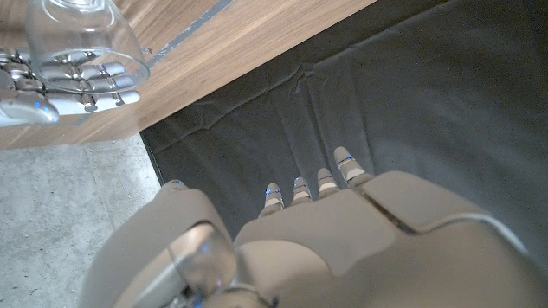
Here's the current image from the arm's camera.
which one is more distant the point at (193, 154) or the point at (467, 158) The point at (193, 154).
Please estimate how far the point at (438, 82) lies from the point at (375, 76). 0.117 meters.
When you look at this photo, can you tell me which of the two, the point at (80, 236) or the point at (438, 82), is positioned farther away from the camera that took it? The point at (80, 236).
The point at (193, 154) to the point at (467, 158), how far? 0.781 meters.
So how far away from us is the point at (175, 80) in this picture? 0.493 meters.
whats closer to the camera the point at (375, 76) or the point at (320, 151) The point at (375, 76).
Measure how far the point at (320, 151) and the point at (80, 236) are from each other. 0.840 meters.
